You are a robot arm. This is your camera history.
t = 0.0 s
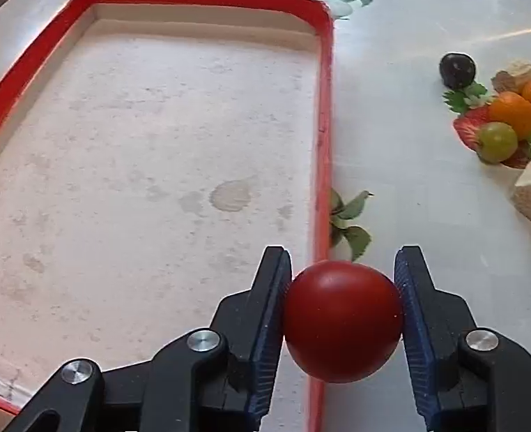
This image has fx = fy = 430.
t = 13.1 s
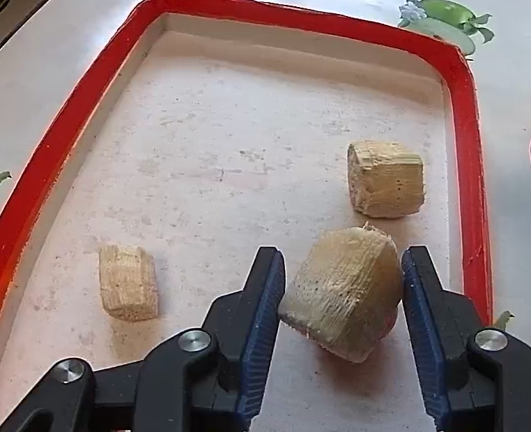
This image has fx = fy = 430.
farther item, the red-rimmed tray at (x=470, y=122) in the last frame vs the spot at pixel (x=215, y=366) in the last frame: the red-rimmed tray at (x=470, y=122) in the last frame
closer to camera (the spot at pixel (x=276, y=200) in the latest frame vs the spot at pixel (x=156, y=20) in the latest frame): the spot at pixel (x=276, y=200) in the latest frame
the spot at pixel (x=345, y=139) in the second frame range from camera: 0.23 meters
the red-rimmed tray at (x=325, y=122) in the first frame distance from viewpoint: 0.22 meters
